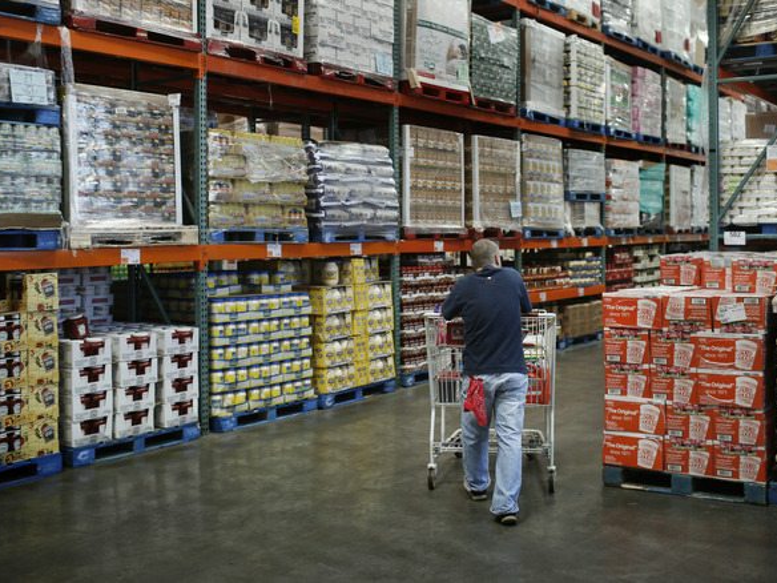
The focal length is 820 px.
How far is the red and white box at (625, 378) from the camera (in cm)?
585.2
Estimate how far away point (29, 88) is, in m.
5.926
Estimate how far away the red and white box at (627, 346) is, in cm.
586.3
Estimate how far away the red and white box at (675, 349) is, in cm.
569.1
